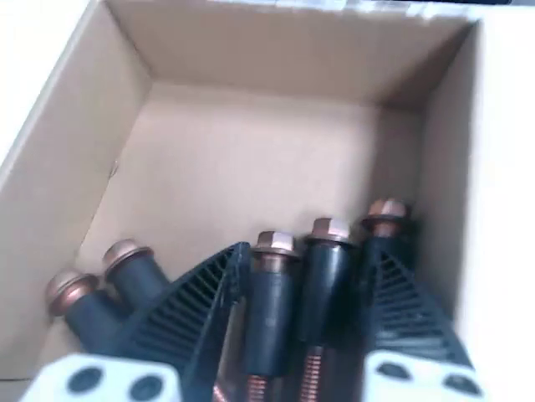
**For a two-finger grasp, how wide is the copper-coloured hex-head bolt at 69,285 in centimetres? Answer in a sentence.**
To fit around the copper-coloured hex-head bolt at 69,285, the fingers should spread 2.1 centimeters.

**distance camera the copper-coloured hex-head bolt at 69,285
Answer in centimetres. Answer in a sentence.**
From where the picture was taken, the copper-coloured hex-head bolt at 69,285 is about 15.5 centimeters away.

